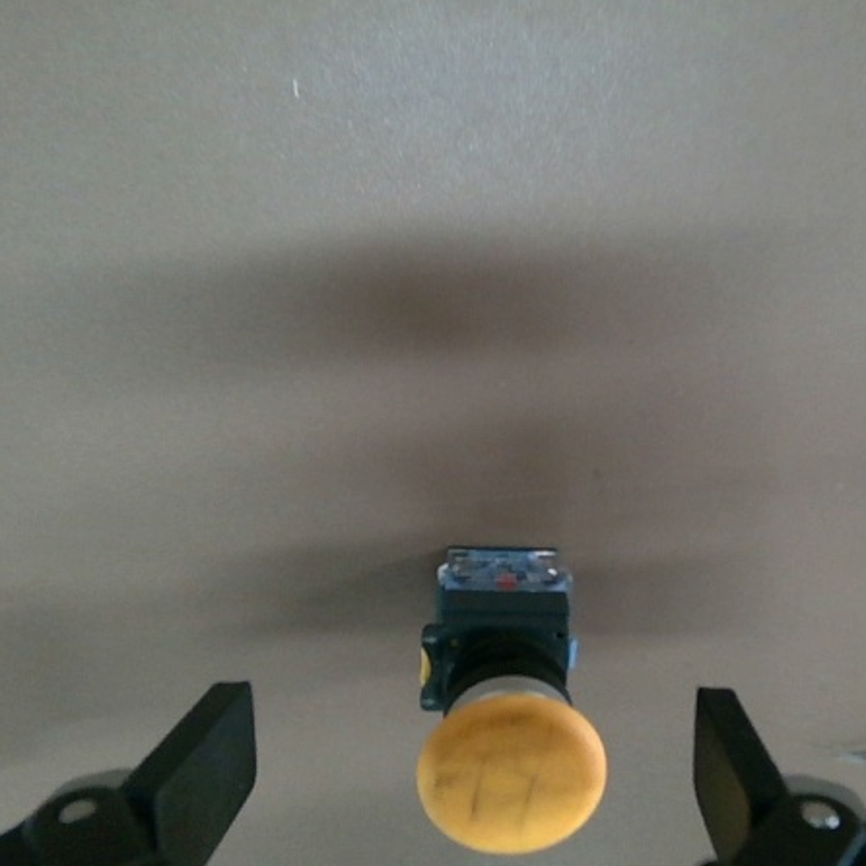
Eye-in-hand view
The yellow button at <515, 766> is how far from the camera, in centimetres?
About 15 cm from the camera.

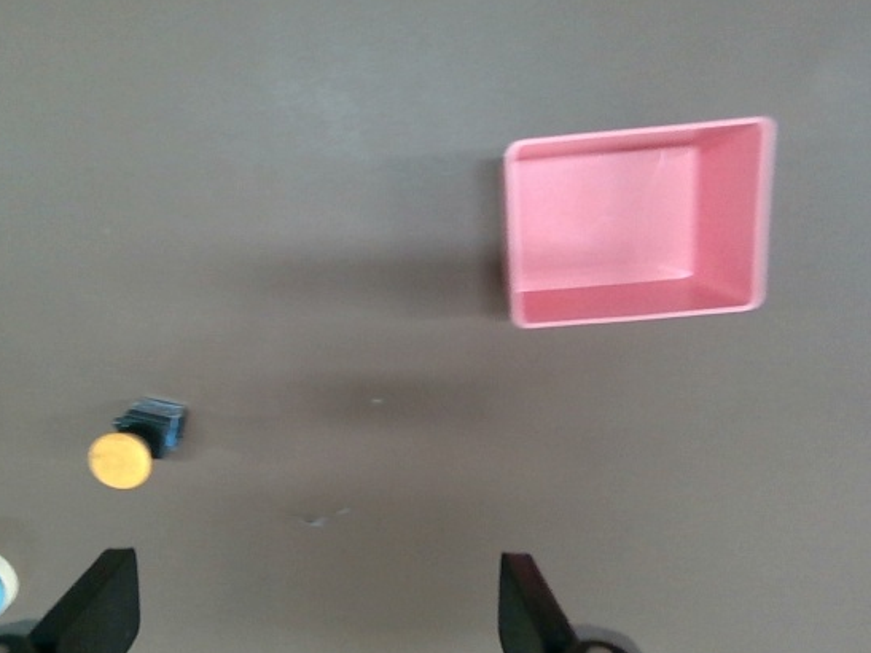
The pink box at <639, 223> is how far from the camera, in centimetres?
About 42 cm from the camera.

